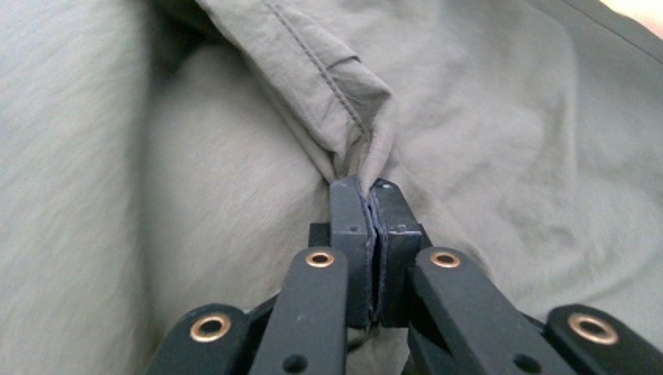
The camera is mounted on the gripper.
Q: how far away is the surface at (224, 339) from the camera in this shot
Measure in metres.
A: Approximately 0.054 metres
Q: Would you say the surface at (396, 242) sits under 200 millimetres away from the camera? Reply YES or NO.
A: YES
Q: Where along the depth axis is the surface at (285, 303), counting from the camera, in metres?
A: Approximately 0.060 metres
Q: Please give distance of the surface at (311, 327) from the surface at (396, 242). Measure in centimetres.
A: Approximately 3.3 centimetres
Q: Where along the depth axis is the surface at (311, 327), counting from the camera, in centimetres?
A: Approximately 5.5 centimetres
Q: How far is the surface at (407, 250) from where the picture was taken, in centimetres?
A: Approximately 8.0 centimetres
